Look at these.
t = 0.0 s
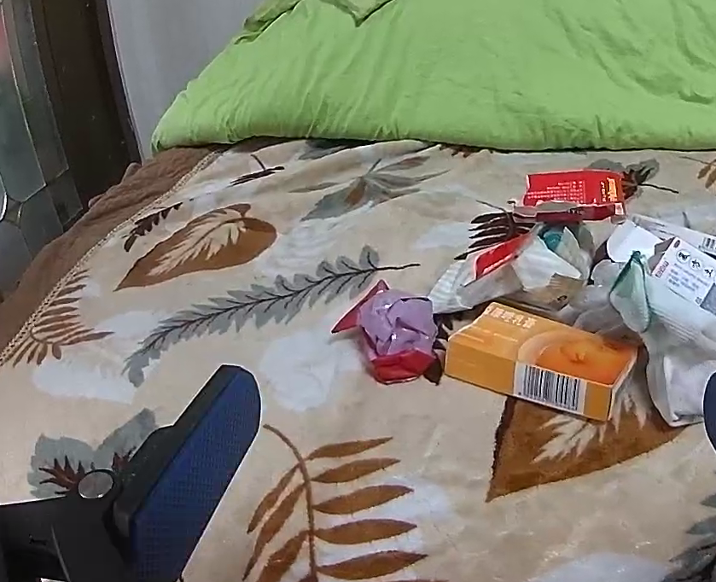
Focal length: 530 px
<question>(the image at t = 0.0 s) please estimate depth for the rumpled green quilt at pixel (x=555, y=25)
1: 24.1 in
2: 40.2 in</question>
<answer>1</answer>
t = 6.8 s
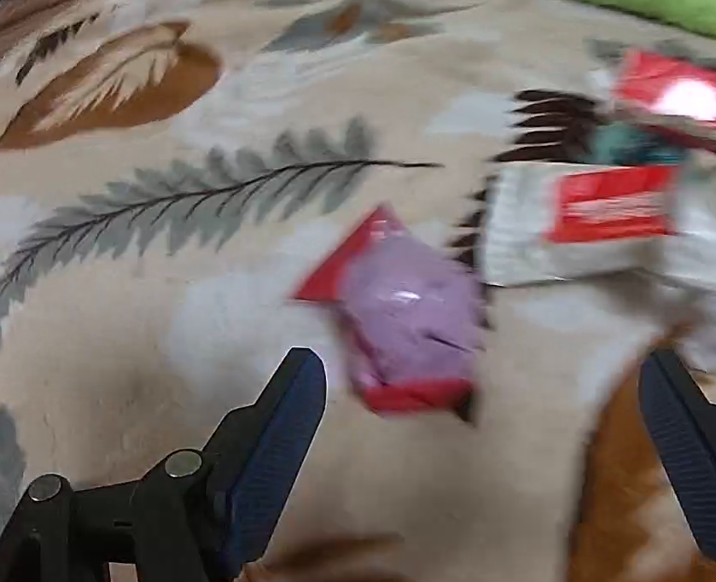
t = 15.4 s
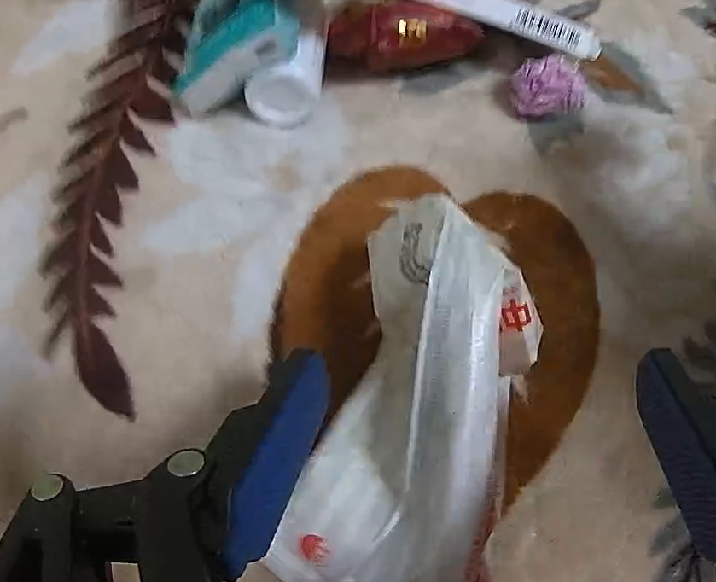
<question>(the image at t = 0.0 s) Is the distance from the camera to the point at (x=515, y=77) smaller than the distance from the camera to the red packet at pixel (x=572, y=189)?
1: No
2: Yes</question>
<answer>1</answer>
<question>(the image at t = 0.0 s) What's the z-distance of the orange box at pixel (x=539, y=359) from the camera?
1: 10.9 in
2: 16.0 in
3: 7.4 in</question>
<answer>1</answer>
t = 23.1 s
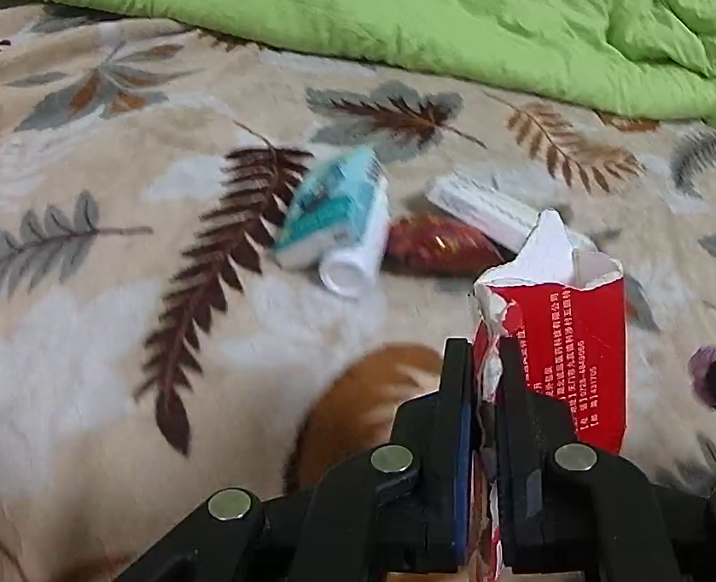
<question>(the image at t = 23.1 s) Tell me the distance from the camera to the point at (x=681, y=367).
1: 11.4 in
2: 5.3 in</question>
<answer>1</answer>
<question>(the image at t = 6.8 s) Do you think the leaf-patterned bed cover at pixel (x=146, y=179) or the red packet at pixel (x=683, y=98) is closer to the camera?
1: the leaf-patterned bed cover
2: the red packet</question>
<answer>2</answer>
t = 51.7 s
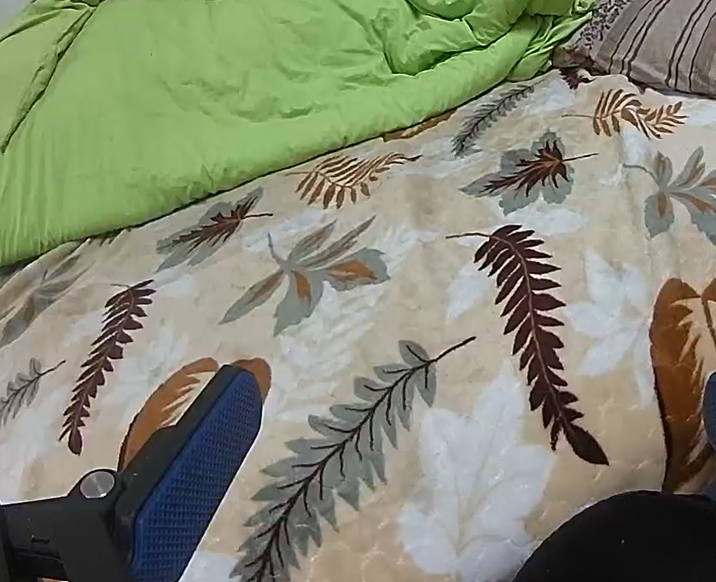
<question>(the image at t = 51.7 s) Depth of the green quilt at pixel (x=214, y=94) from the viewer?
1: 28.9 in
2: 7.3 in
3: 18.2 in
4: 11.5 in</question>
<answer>1</answer>
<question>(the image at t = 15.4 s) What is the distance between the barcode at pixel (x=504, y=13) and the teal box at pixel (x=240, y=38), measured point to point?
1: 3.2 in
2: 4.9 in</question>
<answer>2</answer>
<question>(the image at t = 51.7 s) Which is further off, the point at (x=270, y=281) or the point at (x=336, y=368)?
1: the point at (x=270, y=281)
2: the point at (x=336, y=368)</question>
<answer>1</answer>
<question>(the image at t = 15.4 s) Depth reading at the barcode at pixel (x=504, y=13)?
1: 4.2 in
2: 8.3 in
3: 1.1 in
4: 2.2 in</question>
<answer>2</answer>
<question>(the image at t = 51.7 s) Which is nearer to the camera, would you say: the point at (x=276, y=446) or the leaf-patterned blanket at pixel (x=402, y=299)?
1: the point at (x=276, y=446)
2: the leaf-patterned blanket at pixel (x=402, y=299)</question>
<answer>1</answer>
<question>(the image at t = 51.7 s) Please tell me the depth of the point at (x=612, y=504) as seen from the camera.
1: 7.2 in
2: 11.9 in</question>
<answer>1</answer>
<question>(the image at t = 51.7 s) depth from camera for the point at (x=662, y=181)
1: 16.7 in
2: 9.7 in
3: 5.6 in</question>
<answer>1</answer>
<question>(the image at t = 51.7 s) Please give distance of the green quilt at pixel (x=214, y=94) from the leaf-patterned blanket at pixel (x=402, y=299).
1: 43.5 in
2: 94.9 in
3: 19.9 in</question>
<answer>3</answer>
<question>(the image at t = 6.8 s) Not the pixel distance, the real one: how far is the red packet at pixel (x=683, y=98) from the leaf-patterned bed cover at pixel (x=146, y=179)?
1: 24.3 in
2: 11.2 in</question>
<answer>2</answer>
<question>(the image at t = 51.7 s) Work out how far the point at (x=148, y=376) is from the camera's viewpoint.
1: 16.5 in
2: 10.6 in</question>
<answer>1</answer>
